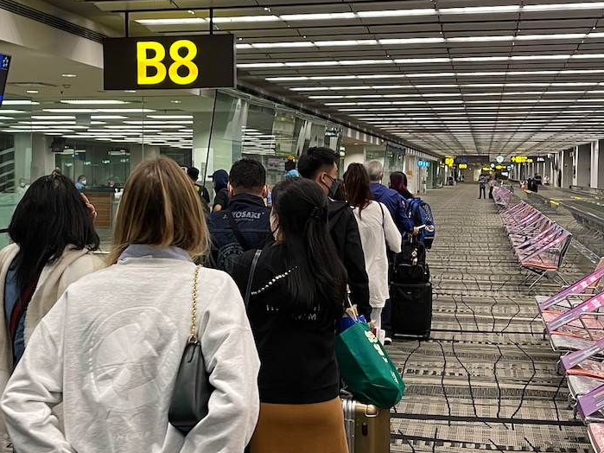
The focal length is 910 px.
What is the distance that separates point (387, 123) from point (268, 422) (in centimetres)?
3530

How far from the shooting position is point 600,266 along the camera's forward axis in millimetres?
10160

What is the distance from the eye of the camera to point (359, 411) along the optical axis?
178 inches

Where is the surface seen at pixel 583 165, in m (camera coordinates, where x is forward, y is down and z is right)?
(70.38, -4.58, 20.80)

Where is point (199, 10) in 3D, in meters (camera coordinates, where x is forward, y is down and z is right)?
(12.12, -2.90, -1.39)

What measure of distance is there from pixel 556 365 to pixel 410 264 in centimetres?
196

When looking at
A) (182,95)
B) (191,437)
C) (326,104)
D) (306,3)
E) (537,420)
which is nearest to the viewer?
(191,437)

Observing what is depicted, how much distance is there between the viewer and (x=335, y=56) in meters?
16.7

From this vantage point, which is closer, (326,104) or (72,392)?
(72,392)

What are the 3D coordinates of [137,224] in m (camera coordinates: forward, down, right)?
(2.06, -0.01, -0.38)

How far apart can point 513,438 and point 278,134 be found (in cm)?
2061

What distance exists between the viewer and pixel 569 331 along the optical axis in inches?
317

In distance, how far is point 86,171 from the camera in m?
18.1

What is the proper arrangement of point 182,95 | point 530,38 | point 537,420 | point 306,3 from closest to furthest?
point 537,420 < point 306,3 < point 530,38 < point 182,95

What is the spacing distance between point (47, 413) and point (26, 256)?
1183 mm

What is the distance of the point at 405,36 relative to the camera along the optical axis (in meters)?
14.6

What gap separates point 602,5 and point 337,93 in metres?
12.5

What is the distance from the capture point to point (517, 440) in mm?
6237

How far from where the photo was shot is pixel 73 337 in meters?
1.92

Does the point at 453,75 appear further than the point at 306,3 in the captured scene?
Yes

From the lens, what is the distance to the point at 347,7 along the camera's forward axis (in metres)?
11.9

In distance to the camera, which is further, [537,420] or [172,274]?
[537,420]

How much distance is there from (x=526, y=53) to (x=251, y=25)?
20.4 feet
